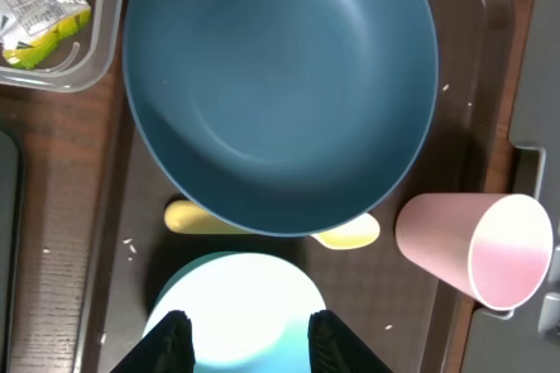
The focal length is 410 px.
How deep is the dark blue plate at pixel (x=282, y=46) relative to the fingertips, in the gripper's pointing direction? Spell it out.
=> twenty-three centimetres
Teleop check: in the wrist view, should I jog up or down to line up with the dark blue plate, and how far? Spell it out.
=> up by three centimetres
The gripper tips — how far from the light blue bowl at pixel (x=248, y=299)? Spell it out.
=> twenty centimetres
The dark blue plate on the left side of the tool? (yes/no)
=> no
